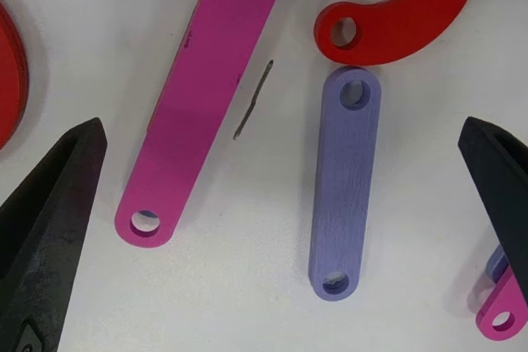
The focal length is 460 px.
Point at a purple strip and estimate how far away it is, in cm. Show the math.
Position in the image: (344, 182)
Endpoints: (316, 181), (370, 186)
Size in pixels = sqrt((370 - 316)^2 + (186 - 181)^2) = 54 px
Actual size ≈ 1.9 cm
Distance from the camera = focal length * actual size / size in pixels = 460 * 1.9 / 54 = 16.2 cm
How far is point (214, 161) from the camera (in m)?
0.16
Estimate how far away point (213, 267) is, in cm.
17.0
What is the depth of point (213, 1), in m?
0.13
